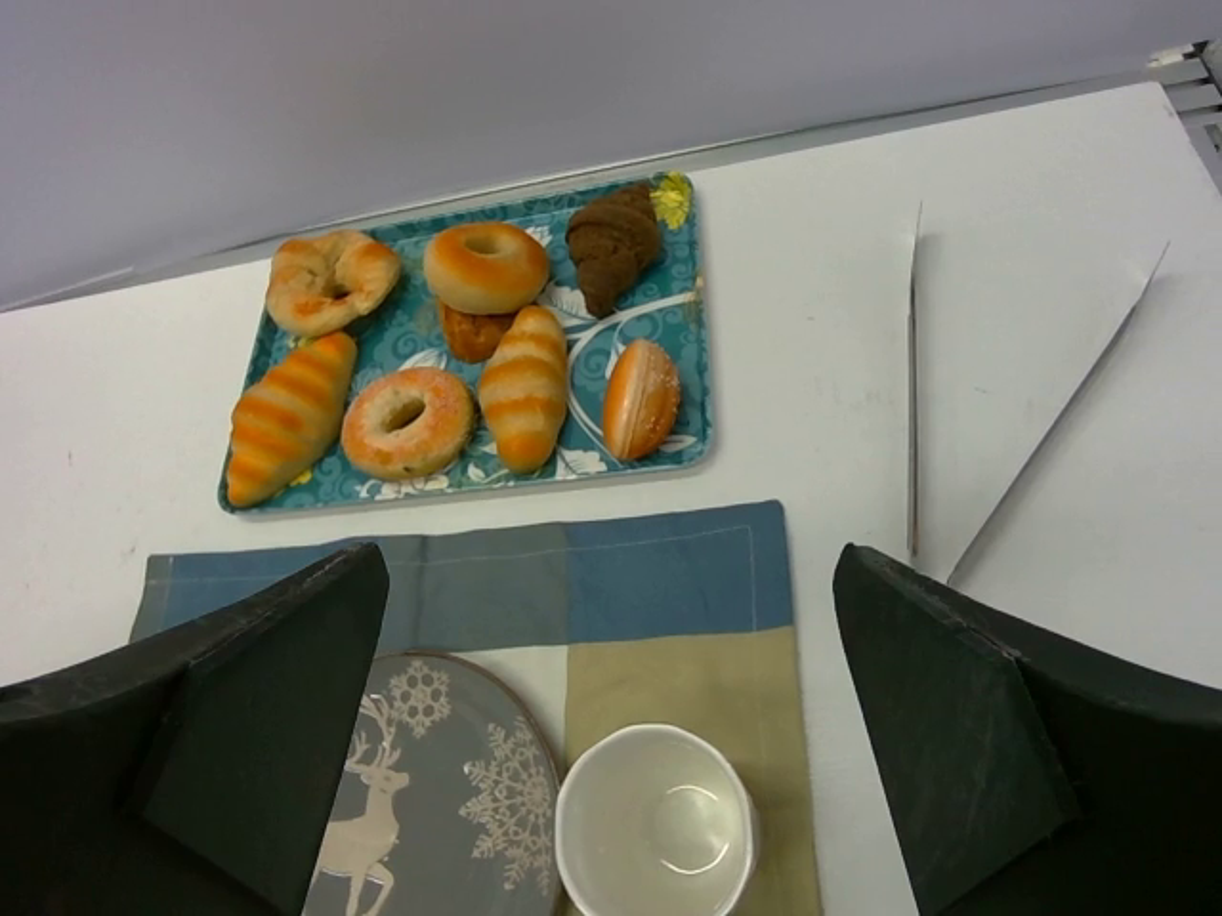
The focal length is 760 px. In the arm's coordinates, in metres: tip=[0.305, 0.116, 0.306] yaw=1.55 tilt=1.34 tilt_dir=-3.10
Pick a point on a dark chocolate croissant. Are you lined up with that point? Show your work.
Dark chocolate croissant: pixel (613, 237)
Where the gripper would land if lowered straight down: (745, 743)
Error right in the picture ≈ -0.063 m
Error up in the picture ≈ 0.342 m
Picture right, in the arm's axes = (cos(yaw), sin(yaw)) = (cos(1.55), sin(1.55)) = (0.021, 1.000)
Picture up, in the arm's axes = (-sin(yaw), cos(yaw)) = (-1.000, 0.021)
Move = error right * picture right + error up * picture up = -0.063 * (0.021, 1.000) + 0.342 * (-1.000, 0.021) = (-0.343, -0.056) m
Target = tip + move = (0.305, 0.116) + (-0.343, -0.056) = (-0.038, 0.060) m
Distance to move = sqrt((-0.343)^2 + (-0.056)^2) = 0.348 m
Lined up (within 0.02 m)? 0.348 >= 0.02, so no
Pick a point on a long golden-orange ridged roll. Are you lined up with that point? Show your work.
Long golden-orange ridged roll: pixel (524, 382)
Where the gripper would land if lowered straight down: (745, 743)
Error right in the picture ≈ -0.128 m
Error up in the picture ≈ 0.230 m
Picture right, in the arm's axes = (cos(yaw), sin(yaw)) = (cos(1.55), sin(1.55)) = (0.021, 1.000)
Picture up, in the arm's axes = (-sin(yaw), cos(yaw)) = (-1.000, 0.021)
Move = error right * picture right + error up * picture up = -0.128 * (0.021, 1.000) + 0.230 * (-1.000, 0.021) = (-0.233, -0.123) m
Target = tip + move = (0.305, 0.116) + (-0.233, -0.123) = (0.072, -0.007) m
Distance to move = sqrt((-0.233)^2 + (-0.123)^2) = 0.263 m
Lined up (within 0.02 m)? 0.263 >= 0.02, so no
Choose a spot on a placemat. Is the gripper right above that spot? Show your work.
Placemat: pixel (655, 619)
Where the gripper would land if lowered straight down: (745, 743)
Error right in the picture ≈ -0.048 m
Error up in the picture ≈ 0.072 m
Picture right, in the arm's axes = (cos(yaw), sin(yaw)) = (cos(1.55), sin(1.55)) = (0.021, 1.000)
Picture up, in the arm's axes = (-sin(yaw), cos(yaw)) = (-1.000, 0.021)
Move = error right * picture right + error up * picture up = -0.048 * (0.021, 1.000) + 0.072 * (-1.000, 0.021) = (-0.073, -0.046) m
Target = tip + move = (0.305, 0.116) + (-0.073, -0.046) = (0.232, 0.070) m
Distance to move = sqrt((-0.073)^2 + (-0.046)^2) = 0.086 m
Lined up (within 0.02 m)? 0.086 >= 0.02, so no
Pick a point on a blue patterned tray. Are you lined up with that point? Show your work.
Blue patterned tray: pixel (663, 310)
Where the gripper would land if lowered straight down: (745, 743)
Error right in the picture ≈ -0.036 m
Error up in the picture ≈ 0.301 m
Picture right, in the arm's axes = (cos(yaw), sin(yaw)) = (cos(1.55), sin(1.55)) = (0.021, 1.000)
Picture up, in the arm's axes = (-sin(yaw), cos(yaw)) = (-1.000, 0.021)
Move = error right * picture right + error up * picture up = -0.036 * (0.021, 1.000) + 0.301 * (-1.000, 0.021) = (-0.302, -0.030) m
Target = tip + move = (0.305, 0.116) + (-0.302, -0.030) = (0.003, 0.086) m
Distance to move = sqrt((-0.302)^2 + (-0.030)^2) = 0.303 m
Lined up (within 0.02 m)? 0.303 >= 0.02, so no
